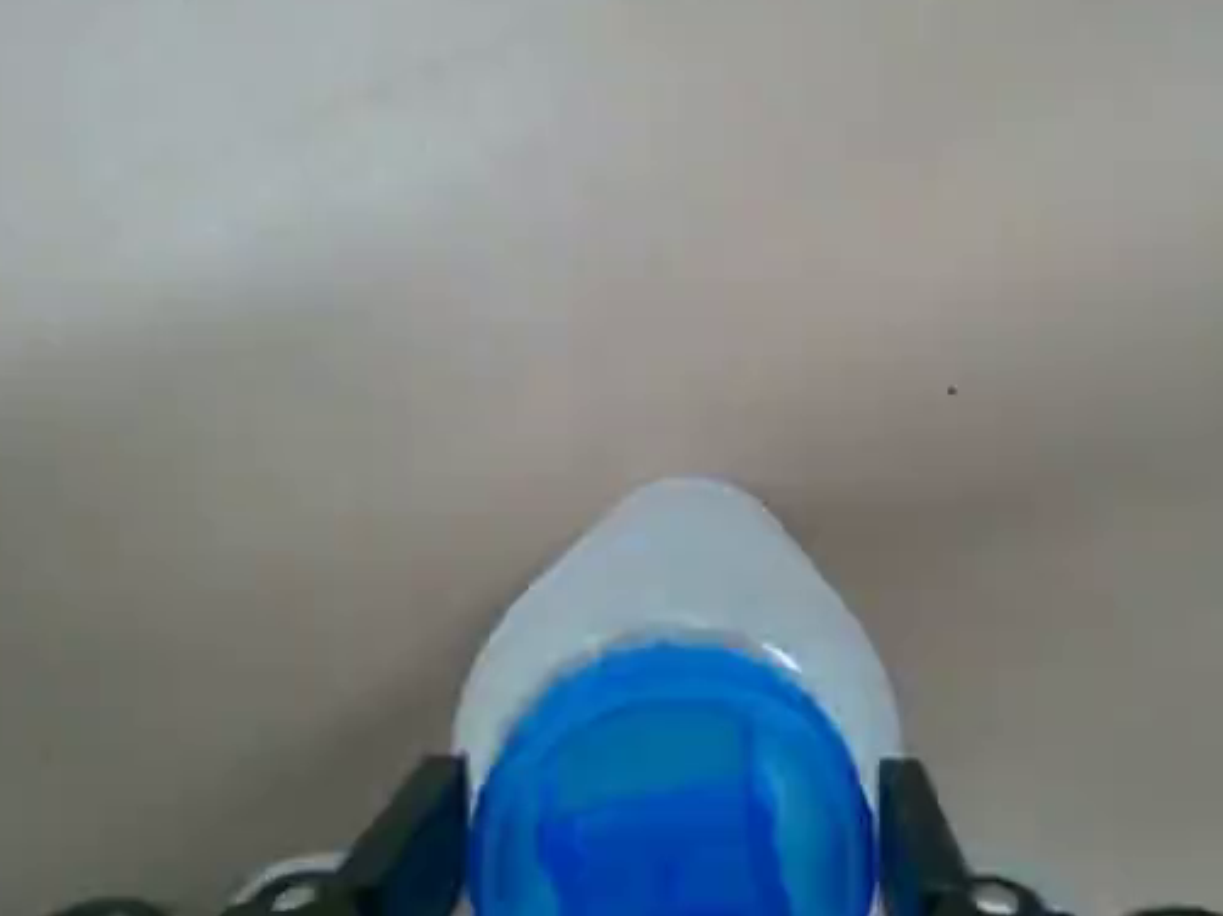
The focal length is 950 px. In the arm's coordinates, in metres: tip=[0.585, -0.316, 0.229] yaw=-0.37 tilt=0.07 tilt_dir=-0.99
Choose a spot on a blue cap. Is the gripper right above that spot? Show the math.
Blue cap: at (671, 844)
Spot straight below the gripper: (677, 792)
Gap right in the image ~ 0.000 m
Gap up in the image ~ 0.009 m (measured in the arm's xy plane; from this camera angle, the point appears below the landing spot)
Image right, in the arm's axes = (cos(yaw), sin(yaw)) = (cos(-0.37), sin(-0.37)) = (0.932, -0.362)
Image up, in the arm's axes = (-sin(yaw), cos(yaw)) = (0.362, 0.932)
Move = gap right * image right + gap up * image up = 0.000 * (0.932, -0.362) + 0.009 * (0.362, 0.932) = (0.003, 0.008) m
Goal = tip + move = (0.585, -0.316) + (0.003, 0.008) = (0.588, -0.308) m
Distance to move = sqrt(0.003**2 + 0.008**2) = 0.009 m
Lined up (within 0.02 m)? 0.009 < 0.02, so yes
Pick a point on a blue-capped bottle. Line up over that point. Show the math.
Blue-capped bottle: at (678, 722)
Spot straight below the gripper: (677, 792)
Gap right in the image ~ 0.001 m
Gap up in the image ~ 0.021 m
Image right, in the arm's axes = (cos(yaw), sin(yaw)) = (cos(-0.37), sin(-0.37)) = (0.932, -0.362)
Image up, in the arm's axes = (-sin(yaw), cos(yaw)) = (0.362, 0.932)
Move = gap right * image right + gap up * image up = 0.001 * (0.932, -0.362) + 0.021 * (0.362, 0.932) = (0.009, 0.019) m
Goal = tip + move = (0.585, -0.316) + (0.009, 0.019) = (0.594, -0.297) m
Distance to move = sqrt(0.009**2 + 0.019**2) = 0.021 m
Lined up before the move (within 0.02 m)? 0.021 >= 0.02, so no
